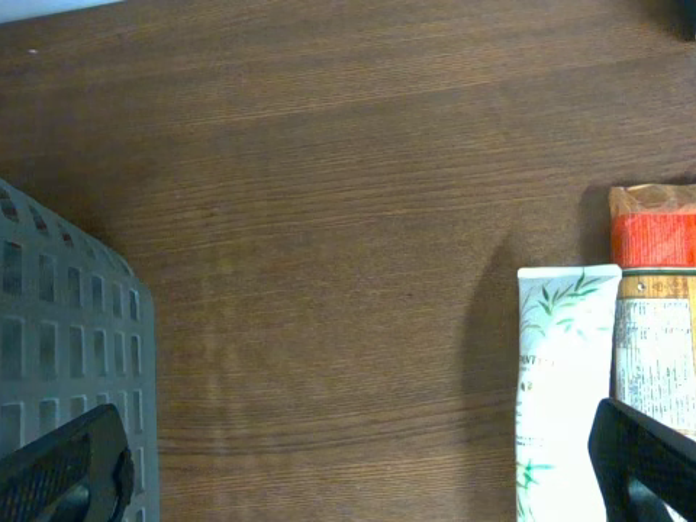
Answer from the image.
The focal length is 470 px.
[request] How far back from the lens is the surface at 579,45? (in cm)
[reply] approximately 39 cm
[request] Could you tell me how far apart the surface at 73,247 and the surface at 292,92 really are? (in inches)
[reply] approximately 9 in
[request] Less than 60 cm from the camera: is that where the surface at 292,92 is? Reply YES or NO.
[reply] YES
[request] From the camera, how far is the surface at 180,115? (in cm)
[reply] approximately 42 cm
